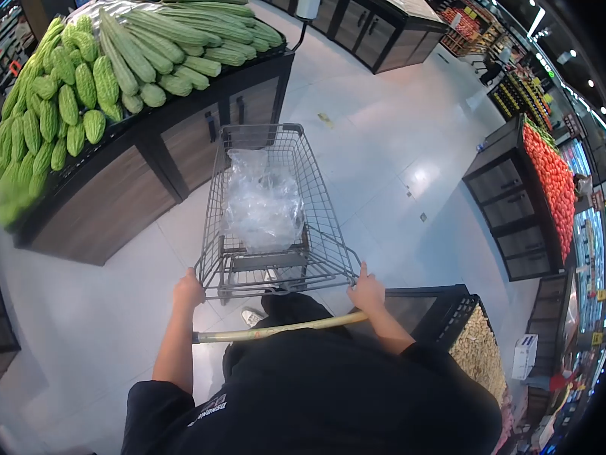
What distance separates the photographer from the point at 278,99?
110.3 centimetres

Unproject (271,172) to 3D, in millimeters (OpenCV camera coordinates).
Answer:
(-141, -255, 1051)

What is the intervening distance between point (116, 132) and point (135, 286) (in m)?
1.108

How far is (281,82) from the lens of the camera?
3.252 ft

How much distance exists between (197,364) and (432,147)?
265.7 cm

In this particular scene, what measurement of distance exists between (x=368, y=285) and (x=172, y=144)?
0.944 metres

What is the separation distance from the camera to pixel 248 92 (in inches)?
35.96

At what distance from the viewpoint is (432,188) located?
179.1 cm

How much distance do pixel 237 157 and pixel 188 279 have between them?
652 millimetres

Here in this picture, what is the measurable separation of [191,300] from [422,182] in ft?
6.301

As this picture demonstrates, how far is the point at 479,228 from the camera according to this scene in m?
1.827

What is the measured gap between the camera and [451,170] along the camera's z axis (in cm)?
191.6

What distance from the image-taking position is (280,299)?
810 millimetres

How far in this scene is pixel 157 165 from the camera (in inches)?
34.49

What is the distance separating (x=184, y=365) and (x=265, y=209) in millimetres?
683

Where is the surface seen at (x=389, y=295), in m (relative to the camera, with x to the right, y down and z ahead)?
(0.471, 0.362, 1.161)

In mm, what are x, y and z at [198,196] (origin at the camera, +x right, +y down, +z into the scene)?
(-658, -198, 1352)

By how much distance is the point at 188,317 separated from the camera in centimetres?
45.9
